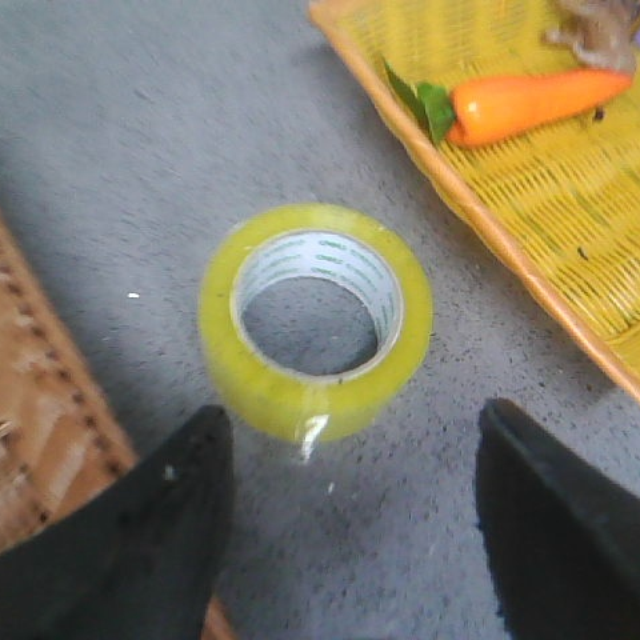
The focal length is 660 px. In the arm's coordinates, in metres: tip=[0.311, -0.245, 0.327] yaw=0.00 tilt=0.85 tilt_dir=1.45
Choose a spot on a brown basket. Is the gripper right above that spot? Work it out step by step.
Brown basket: pixel (26, 439)
Going straight down, the gripper lands at: (269, 576)
Offset right in the image ≈ -0.111 m
Offset up in the image ≈ 0.051 m
Image right, in the arm's axes = (cos(yaw), sin(yaw)) = (cos(0.00), sin(0.00)) = (1.000, 0.000)
Image up, in the arm's axes = (-sin(yaw), cos(yaw)) = (0.000, 1.000)
Move = offset right * image right + offset up * image up = -0.111 * (1.000, 0.000) + 0.051 * (0.000, 1.000) = (-0.111, 0.051) m
Goal = tip + move = (0.311, -0.245) + (-0.111, 0.051) = (0.200, -0.194) m
Length of the move = sqrt((-0.111)^2 + 0.051^2) = 0.122 m
Lined up (within 0.02 m)? 0.122 >= 0.02, so no
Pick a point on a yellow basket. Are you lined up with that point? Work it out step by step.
Yellow basket: pixel (630, 234)
Going straight down, the gripper lands at: (269, 576)
Offset right in the image ≈ 0.206 m
Offset up in the image ≈ 0.202 m
Image right, in the arm's axes = (cos(yaw), sin(yaw)) = (cos(0.00), sin(0.00)) = (1.000, 0.000)
Image up, in the arm's axes = (-sin(yaw), cos(yaw)) = (0.000, 1.000)
Move = offset right * image right + offset up * image up = 0.206 * (1.000, 0.000) + 0.202 * (0.000, 1.000) = (0.206, 0.202) m
Goal = tip + move = (0.311, -0.245) + (0.206, 0.202) = (0.517, -0.043) m
Length of the move = sqrt(0.206^2 + 0.202^2) = 0.289 m
Lined up (within 0.02 m)? 0.289 >= 0.02, so no
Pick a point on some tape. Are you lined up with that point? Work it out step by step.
Tape: pixel (331, 243)
Going straight down, the gripper lands at: (269, 576)
Offset right in the image ≈ 0.016 m
Offset up in the image ≈ 0.152 m
Image right, in the arm's axes = (cos(yaw), sin(yaw)) = (cos(0.00), sin(0.00)) = (1.000, 0.000)
Image up, in the arm's axes = (-sin(yaw), cos(yaw)) = (0.000, 1.000)
Move = offset right * image right + offset up * image up = 0.016 * (1.000, 0.000) + 0.152 * (0.000, 1.000) = (0.016, 0.152) m
Goal = tip + move = (0.311, -0.245) + (0.016, 0.152) = (0.327, -0.093) m
Length of the move = sqrt(0.016^2 + 0.152^2) = 0.153 m
Lined up (within 0.02 m)? 0.153 >= 0.02, so no
